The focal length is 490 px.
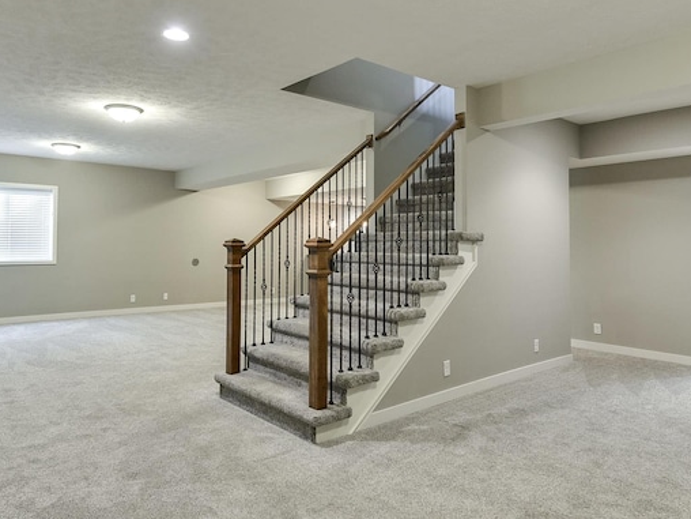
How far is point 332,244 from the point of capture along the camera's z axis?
311 cm

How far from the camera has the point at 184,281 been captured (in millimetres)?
9175

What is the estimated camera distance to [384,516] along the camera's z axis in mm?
2151

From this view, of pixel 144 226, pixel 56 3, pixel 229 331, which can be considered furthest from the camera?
pixel 144 226

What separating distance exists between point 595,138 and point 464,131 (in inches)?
82.1

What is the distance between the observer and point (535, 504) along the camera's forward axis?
2.29 metres

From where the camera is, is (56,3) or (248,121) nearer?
(56,3)

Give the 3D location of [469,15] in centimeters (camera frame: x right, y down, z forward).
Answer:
(72, -142, 291)

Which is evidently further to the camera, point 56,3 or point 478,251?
point 478,251

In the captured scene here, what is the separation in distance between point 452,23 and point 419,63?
64 centimetres

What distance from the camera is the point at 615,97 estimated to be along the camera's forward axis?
3.48m

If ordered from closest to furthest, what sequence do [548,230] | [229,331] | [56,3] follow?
1. [56,3]
2. [229,331]
3. [548,230]

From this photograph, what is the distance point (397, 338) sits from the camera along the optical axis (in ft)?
11.2

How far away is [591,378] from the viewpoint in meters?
4.60

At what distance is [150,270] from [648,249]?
299 inches

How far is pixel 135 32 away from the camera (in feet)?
10.2

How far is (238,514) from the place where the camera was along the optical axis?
2.14 meters

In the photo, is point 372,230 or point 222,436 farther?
point 372,230

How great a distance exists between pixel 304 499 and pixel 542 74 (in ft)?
11.3

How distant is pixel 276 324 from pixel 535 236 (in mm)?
2634

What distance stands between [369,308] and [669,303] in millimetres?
3605

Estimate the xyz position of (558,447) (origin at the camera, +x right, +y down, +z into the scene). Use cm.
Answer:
(126, 112, 296)

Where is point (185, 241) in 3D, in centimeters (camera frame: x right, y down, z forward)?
(-307, -34, 918)
